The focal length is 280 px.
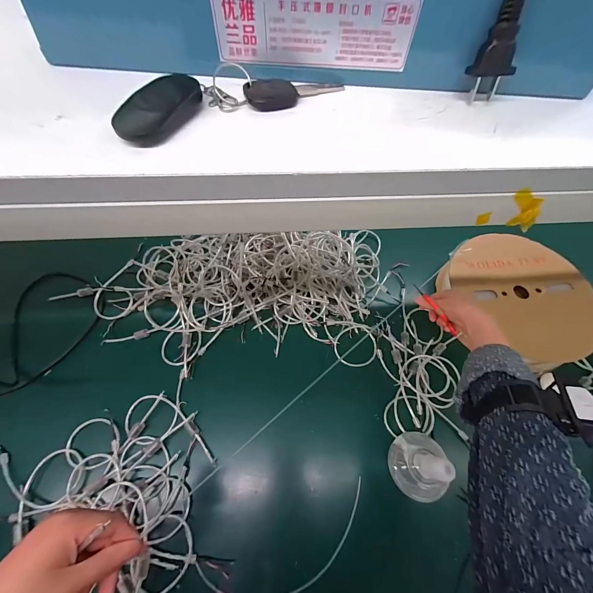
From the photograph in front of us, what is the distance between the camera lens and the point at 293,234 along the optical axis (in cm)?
54.9

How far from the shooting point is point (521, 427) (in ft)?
0.863

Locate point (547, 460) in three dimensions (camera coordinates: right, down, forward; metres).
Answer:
(0.216, 0.141, 0.237)

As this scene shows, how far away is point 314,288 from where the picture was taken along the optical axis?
0.556 meters

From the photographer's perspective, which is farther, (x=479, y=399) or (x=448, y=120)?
(x=479, y=399)

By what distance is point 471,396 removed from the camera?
1.100 feet

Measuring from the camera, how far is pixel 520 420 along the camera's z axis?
26.8 centimetres

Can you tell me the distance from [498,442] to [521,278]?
45.0cm

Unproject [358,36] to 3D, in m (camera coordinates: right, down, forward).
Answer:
(0.041, -0.174, 0.185)

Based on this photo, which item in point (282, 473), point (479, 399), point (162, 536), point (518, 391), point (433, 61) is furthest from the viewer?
point (282, 473)

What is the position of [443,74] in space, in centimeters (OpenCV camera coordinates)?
(10.4, -15.7, 19.5)

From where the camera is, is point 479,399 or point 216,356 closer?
point 479,399

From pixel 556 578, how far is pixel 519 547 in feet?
0.088

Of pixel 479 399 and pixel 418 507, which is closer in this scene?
pixel 479 399

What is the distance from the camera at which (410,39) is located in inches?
7.27

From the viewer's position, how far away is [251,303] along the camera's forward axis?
0.547 m

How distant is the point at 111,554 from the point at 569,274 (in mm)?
833

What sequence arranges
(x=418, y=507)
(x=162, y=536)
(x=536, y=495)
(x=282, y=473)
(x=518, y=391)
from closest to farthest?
(x=536, y=495)
(x=518, y=391)
(x=162, y=536)
(x=418, y=507)
(x=282, y=473)

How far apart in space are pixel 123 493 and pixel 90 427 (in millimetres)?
126

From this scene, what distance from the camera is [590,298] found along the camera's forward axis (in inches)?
21.32

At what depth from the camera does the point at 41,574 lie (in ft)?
0.635

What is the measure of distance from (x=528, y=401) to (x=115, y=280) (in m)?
0.716

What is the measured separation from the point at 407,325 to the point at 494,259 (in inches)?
9.33
